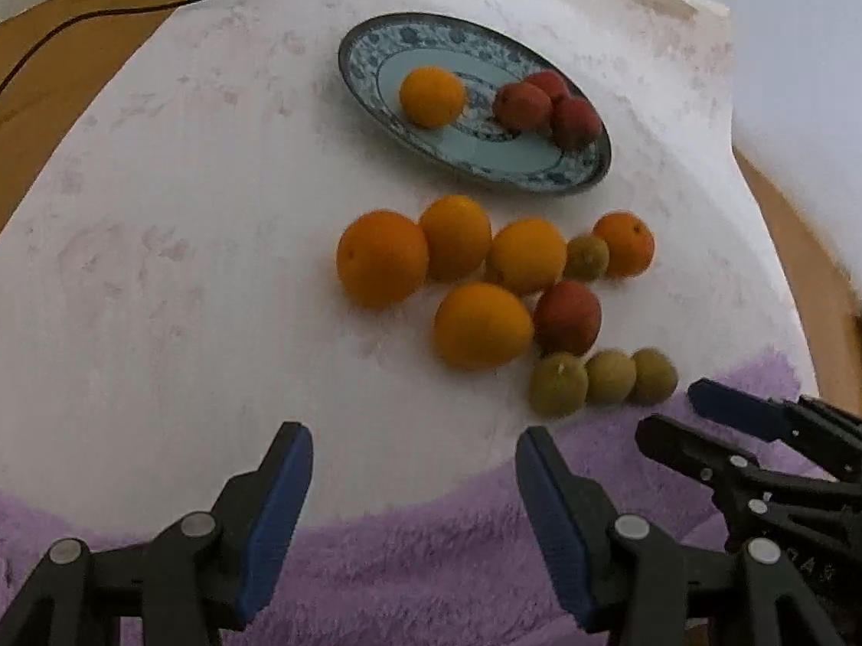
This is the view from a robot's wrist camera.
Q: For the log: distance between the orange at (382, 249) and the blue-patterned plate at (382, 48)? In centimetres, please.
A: Looks like 17.7 centimetres.
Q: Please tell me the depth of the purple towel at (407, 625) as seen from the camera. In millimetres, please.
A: Roughly 117 millimetres.
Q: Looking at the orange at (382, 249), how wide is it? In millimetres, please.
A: roughly 34 millimetres
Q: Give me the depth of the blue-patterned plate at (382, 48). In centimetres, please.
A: Approximately 26.3 centimetres.
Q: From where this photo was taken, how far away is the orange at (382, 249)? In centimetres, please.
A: Around 16.3 centimetres.
